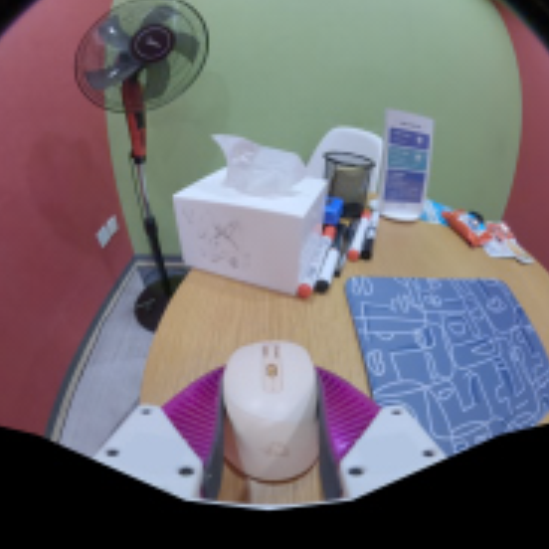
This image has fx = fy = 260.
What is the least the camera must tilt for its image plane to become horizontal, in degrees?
51 deg
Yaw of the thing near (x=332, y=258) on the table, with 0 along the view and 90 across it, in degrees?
21 deg
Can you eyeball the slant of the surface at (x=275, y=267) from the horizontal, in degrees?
89 deg
